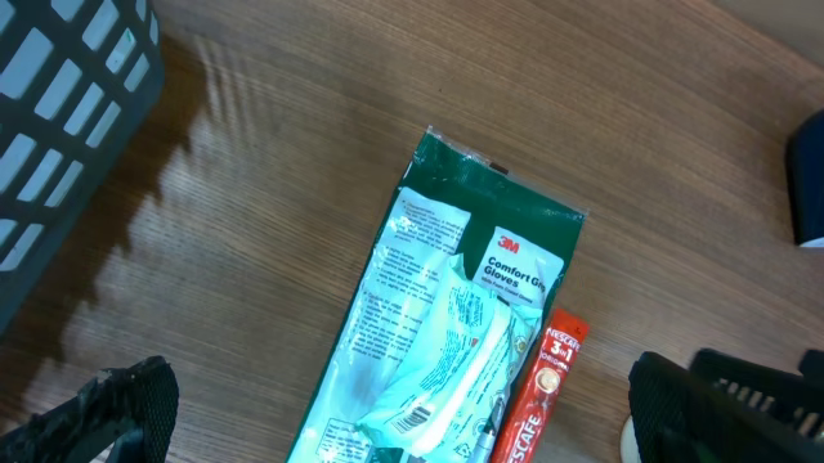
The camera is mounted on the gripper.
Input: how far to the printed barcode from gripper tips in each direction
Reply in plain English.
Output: To get to the printed barcode: 3 millimeters to the left, 134 millimeters down and 97 millimeters forward.
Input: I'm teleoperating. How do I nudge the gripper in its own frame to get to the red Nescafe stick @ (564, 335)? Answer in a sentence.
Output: Move 110 millimeters to the right, 128 millimeters down and 168 millimeters forward.
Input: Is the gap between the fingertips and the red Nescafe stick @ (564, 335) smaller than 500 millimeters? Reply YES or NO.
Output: YES
